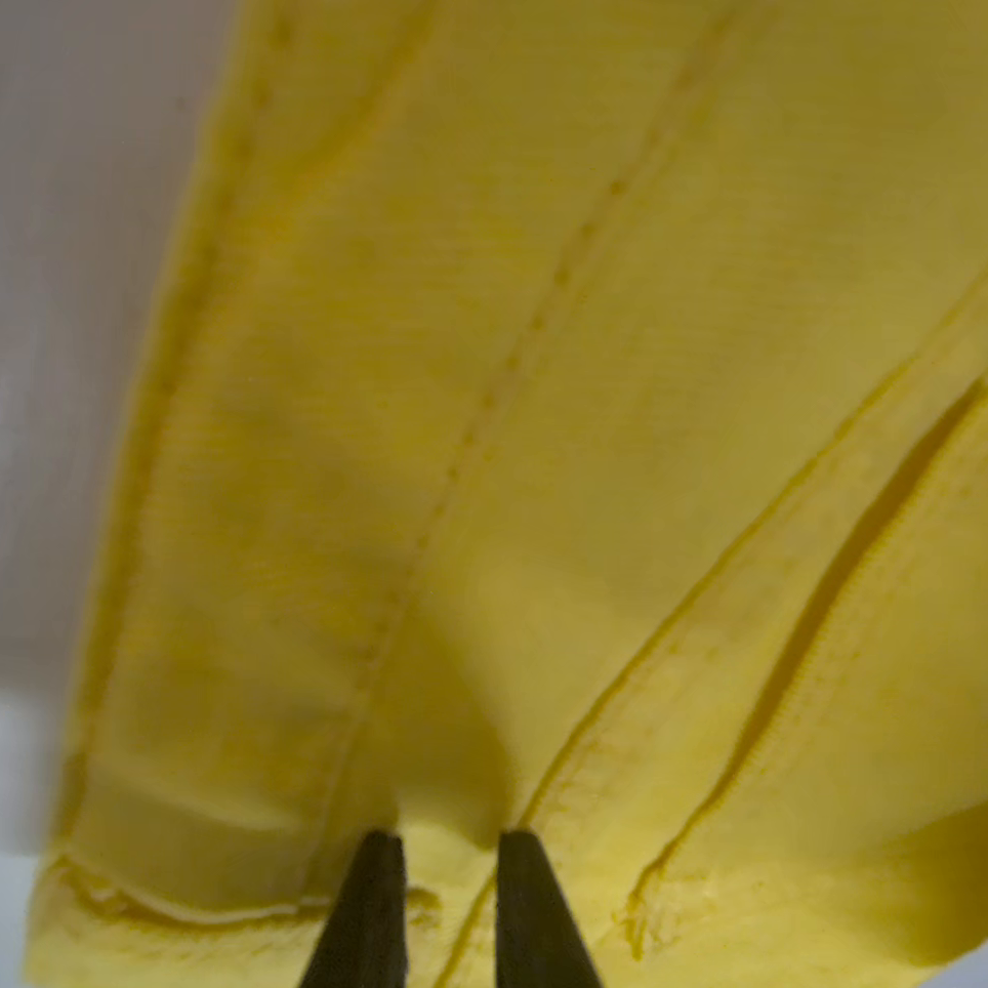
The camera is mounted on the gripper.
Question: how far left-right is the trousers located at (696, 346) relative to the hand
Tell me briefly.
Answer: Just about 28 millimeters to the right.

Question: How far forward is the trousers located at (696, 346), measured from the fingertips along where the gripper points? Tell me briefly.
Answer: Looks like 16 millimeters.

Question: State the up/down offset of the trousers located at (696, 346) from the gripper's pointing line in the end effector's frame. Tell me briefly.
Answer: Go 64 millimeters up.

